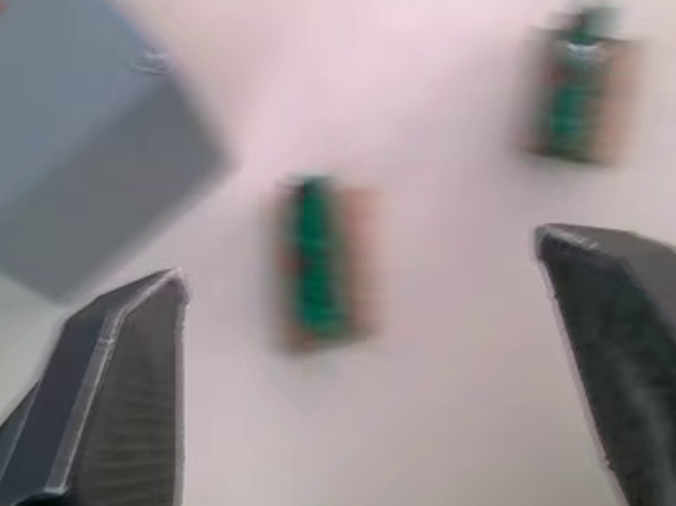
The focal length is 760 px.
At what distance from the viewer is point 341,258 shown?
21.3cm

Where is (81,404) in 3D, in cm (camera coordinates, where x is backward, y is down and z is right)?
(-6.9, 1.4, -2.4)

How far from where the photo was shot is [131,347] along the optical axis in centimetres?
8.0

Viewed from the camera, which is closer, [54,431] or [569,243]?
[54,431]

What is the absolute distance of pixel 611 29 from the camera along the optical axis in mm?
240

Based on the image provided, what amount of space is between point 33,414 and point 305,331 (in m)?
0.147

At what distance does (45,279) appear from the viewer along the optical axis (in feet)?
0.723

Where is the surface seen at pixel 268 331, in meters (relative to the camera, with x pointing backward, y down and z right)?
(-0.220, 0.023, -0.020)

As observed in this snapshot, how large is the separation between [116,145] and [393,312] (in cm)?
8.9

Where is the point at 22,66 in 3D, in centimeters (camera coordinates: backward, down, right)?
(-19.6, -5.0, -8.5)

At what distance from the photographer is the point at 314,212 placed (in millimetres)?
216

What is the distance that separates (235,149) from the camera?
0.246 meters

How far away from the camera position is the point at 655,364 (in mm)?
73

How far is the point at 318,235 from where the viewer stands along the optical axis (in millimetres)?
214

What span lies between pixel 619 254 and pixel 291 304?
0.455 feet

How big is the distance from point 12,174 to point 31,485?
0.141 meters

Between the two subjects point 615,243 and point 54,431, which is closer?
point 54,431

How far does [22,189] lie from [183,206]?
62 millimetres

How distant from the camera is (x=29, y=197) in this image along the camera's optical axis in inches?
7.48
